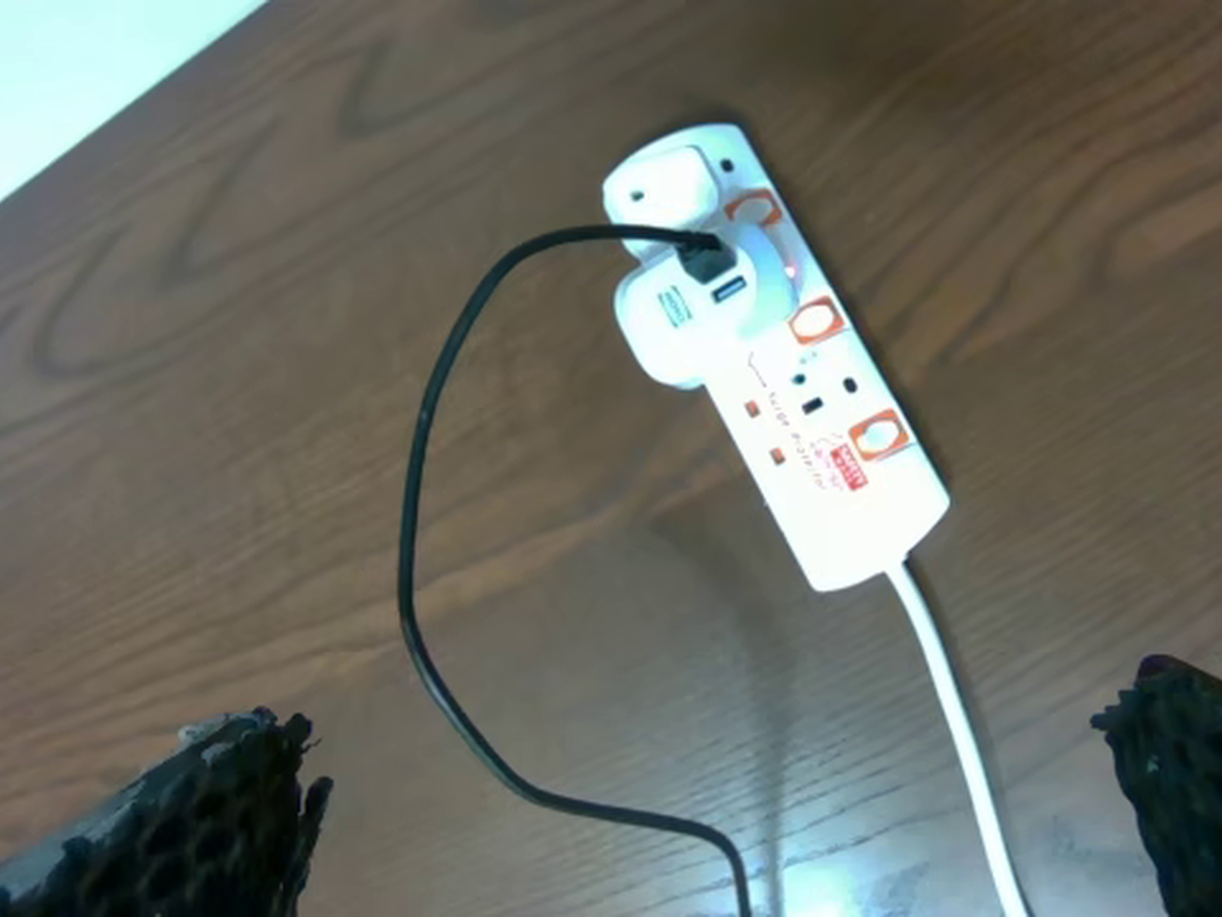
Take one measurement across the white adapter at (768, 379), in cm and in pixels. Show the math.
Actual size: about 20.5 cm
Edges: (636, 154), (881, 572)
Apparent size = sqrt((881 - 636)^2 + (572 - 154)^2) = 485 px
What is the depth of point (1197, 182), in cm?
32.7
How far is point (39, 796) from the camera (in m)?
0.465
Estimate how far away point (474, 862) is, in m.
0.393
